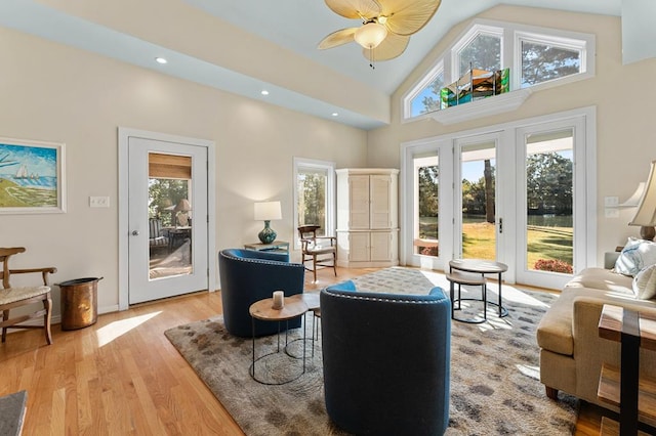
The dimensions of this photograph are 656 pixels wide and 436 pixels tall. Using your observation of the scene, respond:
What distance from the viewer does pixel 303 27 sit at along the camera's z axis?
4156mm

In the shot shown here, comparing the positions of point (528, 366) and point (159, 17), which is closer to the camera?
point (528, 366)

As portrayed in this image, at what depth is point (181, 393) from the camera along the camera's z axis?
2000 millimetres

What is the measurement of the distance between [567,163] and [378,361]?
4.43m

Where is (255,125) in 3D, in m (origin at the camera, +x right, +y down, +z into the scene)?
(-1.18, -1.52, 4.82)

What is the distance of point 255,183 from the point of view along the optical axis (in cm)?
484

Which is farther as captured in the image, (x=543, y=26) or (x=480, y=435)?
(x=543, y=26)

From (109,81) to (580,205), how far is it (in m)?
6.23

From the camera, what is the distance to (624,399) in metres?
1.21

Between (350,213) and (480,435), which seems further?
(350,213)

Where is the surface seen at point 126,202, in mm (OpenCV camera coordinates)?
(-2462, -194, 3604)

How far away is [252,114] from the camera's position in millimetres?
4773

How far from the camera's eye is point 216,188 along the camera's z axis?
4.39 meters

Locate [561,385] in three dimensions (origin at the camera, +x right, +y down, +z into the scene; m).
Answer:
(1.44, 1.03, 1.82)

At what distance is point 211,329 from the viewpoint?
2.96 m

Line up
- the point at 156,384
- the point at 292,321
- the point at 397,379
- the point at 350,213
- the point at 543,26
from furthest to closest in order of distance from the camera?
the point at 350,213
the point at 543,26
the point at 292,321
the point at 156,384
the point at 397,379

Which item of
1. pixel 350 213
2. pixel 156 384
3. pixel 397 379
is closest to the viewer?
pixel 397 379

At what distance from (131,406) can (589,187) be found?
542cm

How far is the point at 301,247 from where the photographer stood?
539cm

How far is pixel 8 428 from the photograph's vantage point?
93cm

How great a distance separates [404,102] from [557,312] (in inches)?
194

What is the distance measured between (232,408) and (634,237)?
4789 millimetres

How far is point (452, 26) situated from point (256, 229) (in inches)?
192
